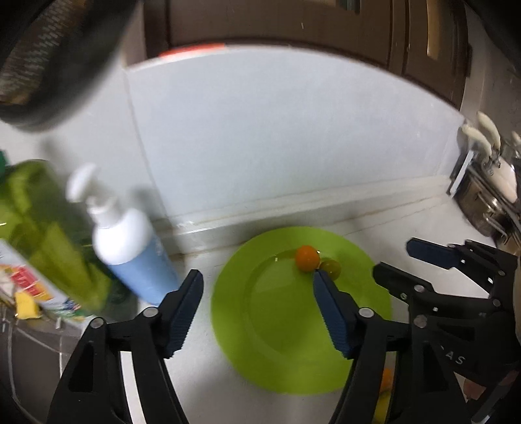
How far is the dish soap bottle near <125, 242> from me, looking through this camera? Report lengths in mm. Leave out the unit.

137

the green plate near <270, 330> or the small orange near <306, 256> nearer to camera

green plate

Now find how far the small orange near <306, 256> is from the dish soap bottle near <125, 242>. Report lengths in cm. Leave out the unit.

19.9

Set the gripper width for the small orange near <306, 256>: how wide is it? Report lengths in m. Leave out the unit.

0.032

